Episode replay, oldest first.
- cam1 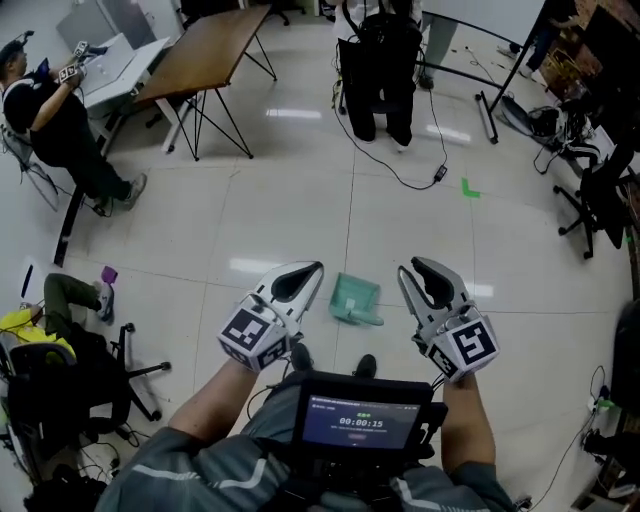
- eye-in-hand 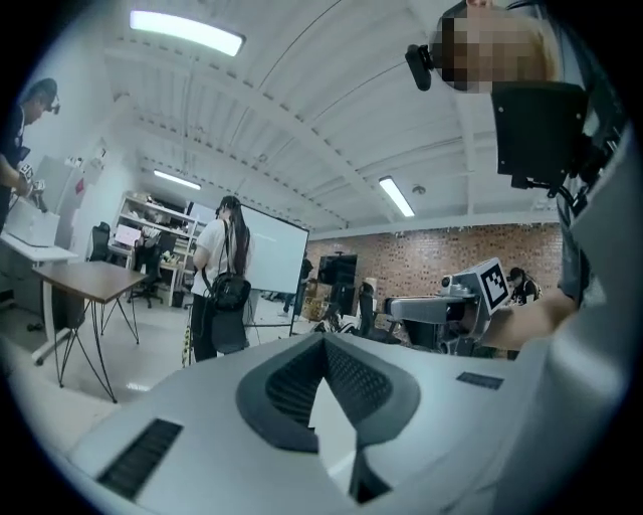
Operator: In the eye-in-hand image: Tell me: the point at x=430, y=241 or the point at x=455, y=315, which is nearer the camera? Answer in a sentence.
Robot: Out of the point at x=430, y=241 and the point at x=455, y=315, closest to the camera is the point at x=455, y=315.
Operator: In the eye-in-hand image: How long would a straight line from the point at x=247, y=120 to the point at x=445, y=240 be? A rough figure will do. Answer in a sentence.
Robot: A string stretched from the point at x=247, y=120 to the point at x=445, y=240 would measure 5.1 metres.
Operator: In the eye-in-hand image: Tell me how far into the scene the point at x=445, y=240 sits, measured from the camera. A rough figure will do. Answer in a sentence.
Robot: The range from the camera to the point at x=445, y=240 is 3.3 metres.
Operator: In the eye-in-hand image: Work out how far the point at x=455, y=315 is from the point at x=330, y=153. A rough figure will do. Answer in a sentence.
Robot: The estimated distance from the point at x=330, y=153 to the point at x=455, y=315 is 3.0 metres.
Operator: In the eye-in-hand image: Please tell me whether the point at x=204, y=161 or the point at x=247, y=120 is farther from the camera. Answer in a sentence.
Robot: Comparing how far the point at x=204, y=161 and the point at x=247, y=120 are from the camera, the farther is the point at x=204, y=161.
